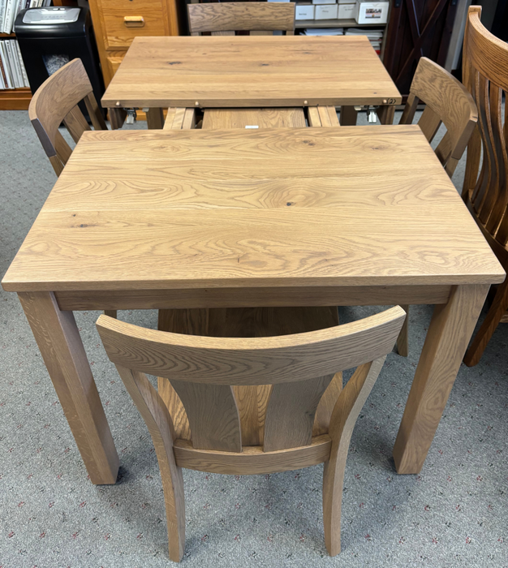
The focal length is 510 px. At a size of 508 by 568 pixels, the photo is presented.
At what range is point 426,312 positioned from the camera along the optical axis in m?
1.96

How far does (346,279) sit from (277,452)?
38 centimetres

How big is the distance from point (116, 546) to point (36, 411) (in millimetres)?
536

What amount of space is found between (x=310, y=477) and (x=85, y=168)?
103 centimetres

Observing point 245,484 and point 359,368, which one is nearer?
point 359,368

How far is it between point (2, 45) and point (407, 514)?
3.37 metres

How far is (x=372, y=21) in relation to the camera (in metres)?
2.99

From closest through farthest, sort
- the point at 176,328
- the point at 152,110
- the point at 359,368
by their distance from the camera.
1. the point at 359,368
2. the point at 176,328
3. the point at 152,110

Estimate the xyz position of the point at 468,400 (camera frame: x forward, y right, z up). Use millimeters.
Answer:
(1621, 686, -372)

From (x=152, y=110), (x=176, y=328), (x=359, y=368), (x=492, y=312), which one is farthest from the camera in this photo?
(x=152, y=110)

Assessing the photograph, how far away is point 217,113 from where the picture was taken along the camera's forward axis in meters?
1.74

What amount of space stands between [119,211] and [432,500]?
3.63 feet

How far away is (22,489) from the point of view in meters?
1.40

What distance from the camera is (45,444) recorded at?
1.51 metres

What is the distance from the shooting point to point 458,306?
1034 mm

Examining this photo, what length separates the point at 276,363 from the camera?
719 millimetres

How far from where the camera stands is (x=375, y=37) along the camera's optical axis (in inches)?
121

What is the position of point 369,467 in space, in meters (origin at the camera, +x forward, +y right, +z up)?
(1.44, 0.33, -0.52)

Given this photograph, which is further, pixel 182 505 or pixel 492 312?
pixel 492 312

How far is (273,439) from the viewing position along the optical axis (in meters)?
0.99

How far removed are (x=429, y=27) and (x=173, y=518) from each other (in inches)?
116

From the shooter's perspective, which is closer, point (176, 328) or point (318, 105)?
point (176, 328)

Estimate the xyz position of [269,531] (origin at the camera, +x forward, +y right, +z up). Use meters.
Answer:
(1.31, 0.04, -0.64)
